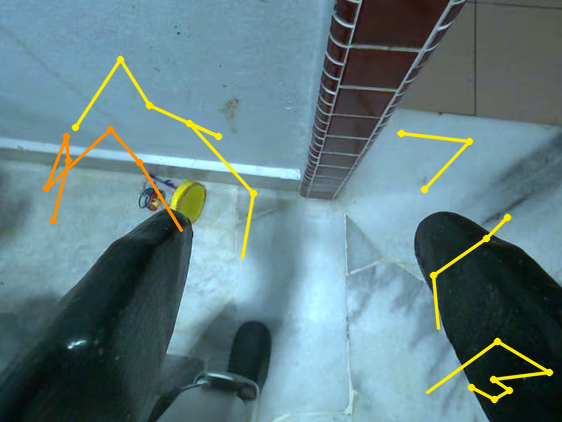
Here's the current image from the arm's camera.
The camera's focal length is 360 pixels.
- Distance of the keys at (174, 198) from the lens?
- The keys at (174, 198) lie at roughly 23.7 inches from the camera.
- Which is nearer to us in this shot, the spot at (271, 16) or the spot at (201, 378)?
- The nearer to the camera, of the spot at (271, 16) and the spot at (201, 378), is the spot at (271, 16).
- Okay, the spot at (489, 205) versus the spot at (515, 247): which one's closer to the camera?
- Between the spot at (489, 205) and the spot at (515, 247), the lens is nearest to the spot at (515, 247).
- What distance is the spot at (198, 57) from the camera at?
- The photo places the spot at (198, 57) at a depth of 12.4 inches.
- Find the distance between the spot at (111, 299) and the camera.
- Relative to the camera, the spot at (111, 299) sits at a depth of 2.4 inches.
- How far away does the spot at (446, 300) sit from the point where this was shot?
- The camera sees the spot at (446, 300) at a depth of 3.5 inches.
